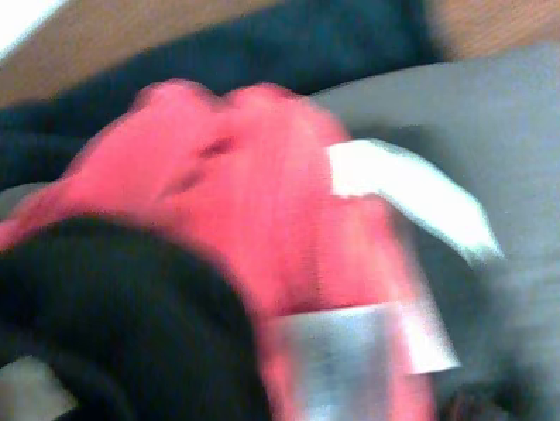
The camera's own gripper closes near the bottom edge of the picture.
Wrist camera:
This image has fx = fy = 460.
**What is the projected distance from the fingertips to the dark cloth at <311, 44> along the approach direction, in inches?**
6.1 in

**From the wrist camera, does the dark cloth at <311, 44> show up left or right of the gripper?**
Right

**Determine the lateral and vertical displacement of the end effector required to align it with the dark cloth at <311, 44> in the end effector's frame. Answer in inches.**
Right by 0.5 in, up by 2.6 in

